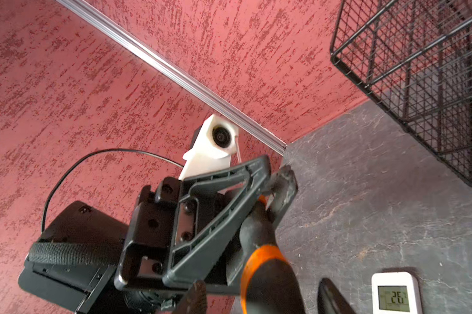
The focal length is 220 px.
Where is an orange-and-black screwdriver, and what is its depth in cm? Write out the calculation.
Location: (272, 301)
Edge pixels: (240, 293), (297, 280)
Span in the image = √((297 − 240)² + (293 − 280)²) = 58 px
Physical span ≈ 2.4 cm
Distance from the camera = focal length × physical span / span in the image = 220 × 2.4 / 58 = 9.1 cm
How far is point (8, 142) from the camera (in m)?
0.52
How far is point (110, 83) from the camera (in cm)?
65.1
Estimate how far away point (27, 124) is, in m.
0.54
